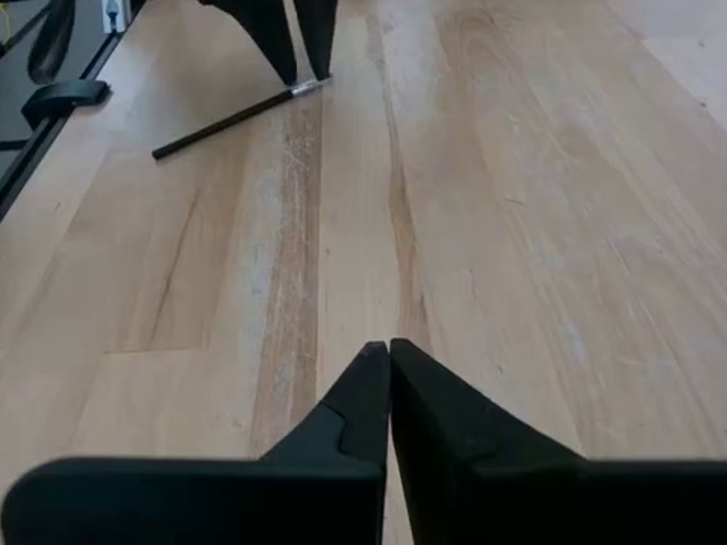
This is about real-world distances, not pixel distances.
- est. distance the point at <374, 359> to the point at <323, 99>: 28.6cm
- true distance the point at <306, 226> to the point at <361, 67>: 17.4cm
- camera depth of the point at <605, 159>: 28.3cm
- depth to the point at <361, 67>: 37.2cm
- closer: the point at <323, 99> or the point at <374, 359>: the point at <374, 359>
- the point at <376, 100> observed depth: 33.7cm
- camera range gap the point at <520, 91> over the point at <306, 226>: 7.6cm
